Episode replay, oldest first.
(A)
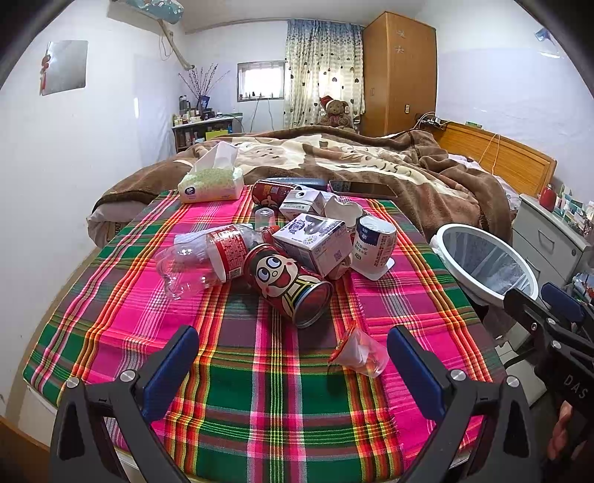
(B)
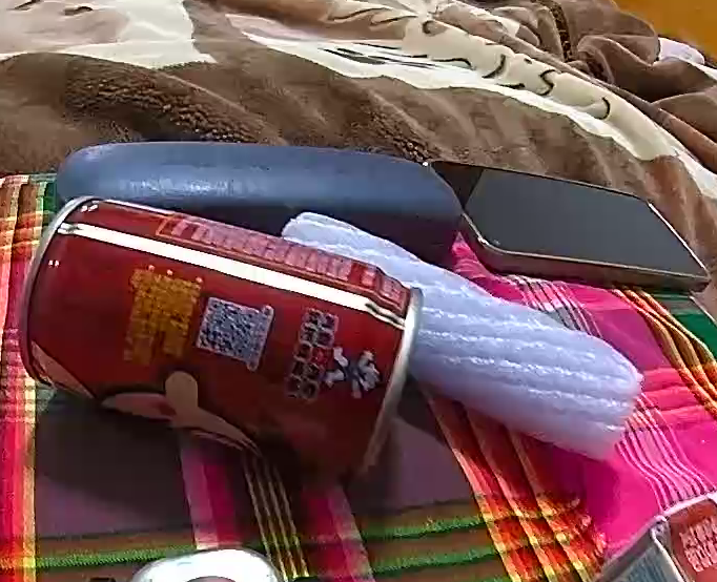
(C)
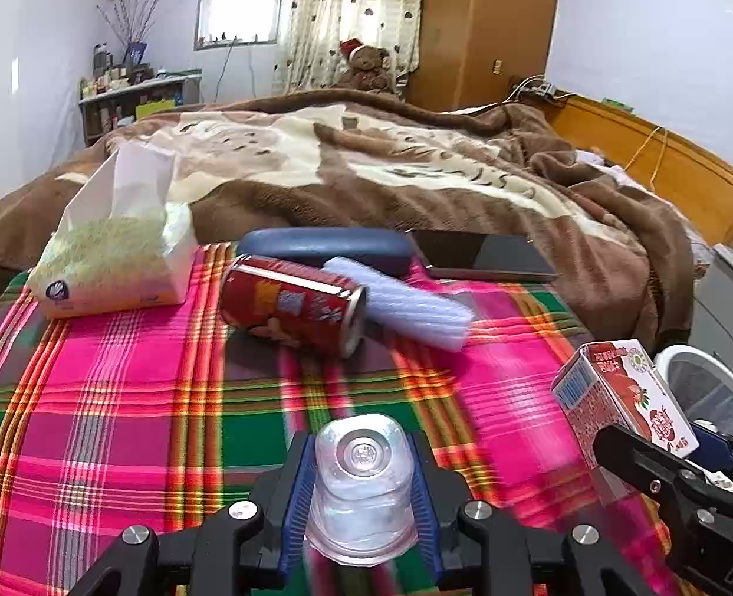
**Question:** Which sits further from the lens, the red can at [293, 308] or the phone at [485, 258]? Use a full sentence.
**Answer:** Of the phone at [485, 258] and the red can at [293, 308], the one with the larger depth is the phone.

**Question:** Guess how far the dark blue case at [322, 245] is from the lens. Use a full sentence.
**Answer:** The camera depth at the dark blue case at [322, 245] is 11.3 in.

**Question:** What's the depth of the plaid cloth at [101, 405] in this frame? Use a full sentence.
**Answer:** The distance between the lens and the plaid cloth at [101, 405] is 6.7 in.

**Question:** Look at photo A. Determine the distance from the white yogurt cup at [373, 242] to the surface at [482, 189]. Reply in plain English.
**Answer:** Straight-line distance, the white yogurt cup at [373, 242] to the surface at [482, 189]: 32.6 in.

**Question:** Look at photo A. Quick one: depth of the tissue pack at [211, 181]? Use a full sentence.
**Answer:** The camera depth at the tissue pack at [211, 181] is 17.1 in.

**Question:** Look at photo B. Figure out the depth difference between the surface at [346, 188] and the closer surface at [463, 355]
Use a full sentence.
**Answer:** The additional distance from the camera to the surface at [346, 188], beyond the surface at [463, 355], is 2.2 in.

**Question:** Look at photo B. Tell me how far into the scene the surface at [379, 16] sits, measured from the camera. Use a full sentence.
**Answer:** The surface at [379, 16] has a depth from the camera of 31.6 in.

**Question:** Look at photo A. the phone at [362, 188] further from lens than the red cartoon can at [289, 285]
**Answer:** yes

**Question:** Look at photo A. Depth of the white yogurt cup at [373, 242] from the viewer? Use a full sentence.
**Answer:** The picture puts the white yogurt cup at [373, 242] at a depth of 9.8 in.

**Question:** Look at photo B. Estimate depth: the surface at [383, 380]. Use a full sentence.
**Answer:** The surface at [383, 380] is at a depth of 5.1 in.

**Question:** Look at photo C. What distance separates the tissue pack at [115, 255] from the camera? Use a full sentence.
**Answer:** From where the picture was taken, the tissue pack at [115, 255] is about 8.6 in away.

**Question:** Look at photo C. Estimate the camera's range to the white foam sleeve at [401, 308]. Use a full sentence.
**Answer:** The white foam sleeve at [401, 308] is at a depth of 9.3 in.

